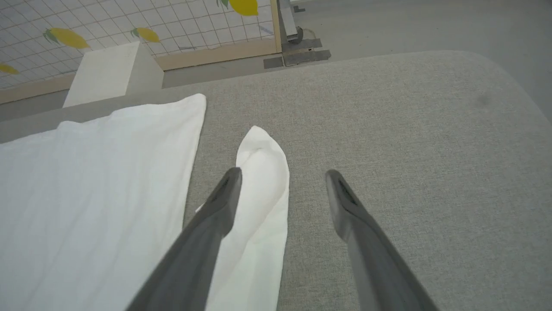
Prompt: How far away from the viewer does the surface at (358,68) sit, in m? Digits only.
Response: 0.288

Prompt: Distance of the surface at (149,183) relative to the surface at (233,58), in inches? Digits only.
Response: 27.4

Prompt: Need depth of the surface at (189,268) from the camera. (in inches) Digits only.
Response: 2.4

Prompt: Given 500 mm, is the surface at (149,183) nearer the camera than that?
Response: yes

